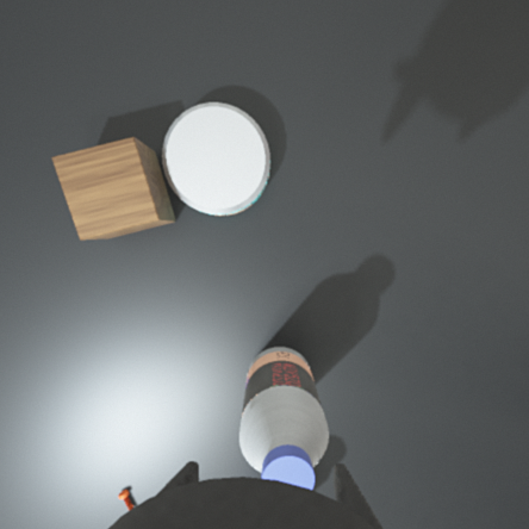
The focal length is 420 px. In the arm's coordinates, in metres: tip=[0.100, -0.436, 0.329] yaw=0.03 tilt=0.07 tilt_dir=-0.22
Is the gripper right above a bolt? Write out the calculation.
Bolt: at (125, 498)
Where the gripper would land: (266, 325)
Gap right in the picture: about -0.135 m
Gap up in the picture: about -0.171 m
Picture right, in the arm's axes = (cos(yaw), sin(yaw)) = (cos(0.03), sin(0.03)) = (1.000, 0.030)
Picture up, in the arm's axes = (-sin(yaw), cos(yaw)) = (-0.030, 1.000)
Move = gap right * picture right + gap up * picture up = -0.135 * (1.000, 0.030) + (-0.171) * (-0.030, 1.000) = (-0.130, -0.175) m
Goal = tip + move = (0.100, -0.436) + (-0.130, -0.175) = (-0.030, -0.611) m
Length of the move = sqrt((-0.130)^2 + (-0.175)^2) = 0.218 m
Lined up (within 0.02 m)? 0.218 >= 0.02, so no
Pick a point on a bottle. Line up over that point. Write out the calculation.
Bottle: at (282, 418)
Where the gripper would land: (266, 325)
Gap right in the picture: about 0.010 m
Gap up in the picture: about -0.031 m
Picture right, in the arm's axes = (cos(yaw), sin(yaw)) = (cos(0.03), sin(0.03)) = (1.000, 0.030)
Picture up, in the arm's axes = (-sin(yaw), cos(yaw)) = (-0.030, 1.000)
Move = gap right * picture right + gap up * picture up = 0.010 * (1.000, 0.030) + (-0.031) * (-0.030, 1.000) = (0.011, -0.031) m
Goal = tip + move = (0.100, -0.436) + (0.011, -0.031) = (0.111, -0.467) m
Length of the move = sqrt(0.011^2 + (-0.031)^2) = 0.033 m
Lined up before the move (within 0.02 m)? 0.033 >= 0.02, so no
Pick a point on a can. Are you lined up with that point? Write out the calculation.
Can: at (216, 159)
Where the gripper would land: (266, 325)
Gap right in the picture: about -0.041 m
Gap up in the picture: about 0.141 m
Picture right, in the arm's axes = (cos(yaw), sin(yaw)) = (cos(0.03), sin(0.03)) = (1.000, 0.030)
Picture up, in the arm's axes = (-sin(yaw), cos(yaw)) = (-0.030, 1.000)
Move = gap right * picture right + gap up * picture up = -0.041 * (1.000, 0.030) + 0.141 * (-0.030, 1.000) = (-0.045, 0.140) m
Goal = tip + move = (0.100, -0.436) + (-0.045, 0.140) = (0.055, -0.296) m
Length of the move = sqrt((-0.045)^2 + 0.140^2) = 0.147 m
Lined up (within 0.02 m)? 0.147 >= 0.02, so no
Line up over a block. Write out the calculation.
Block: at (114, 190)
Where the gripper would land: (266, 325)
Gap right in the picture: about -0.111 m
Gap up in the picture: about 0.113 m
Picture right, in the arm's axes = (cos(yaw), sin(yaw)) = (cos(0.03), sin(0.03)) = (1.000, 0.030)
Picture up, in the arm's axes = (-sin(yaw), cos(yaw)) = (-0.030, 1.000)
Move = gap right * picture right + gap up * picture up = -0.111 * (1.000, 0.030) + 0.113 * (-0.030, 1.000) = (-0.114, 0.110) m
Goal = tip + move = (0.100, -0.436) + (-0.114, 0.110) = (-0.014, -0.326) m
Length of the move = sqrt((-0.114)^2 + 0.110^2) = 0.158 m
Lined up before the move (within 0.02 m)? 0.158 >= 0.02, so no
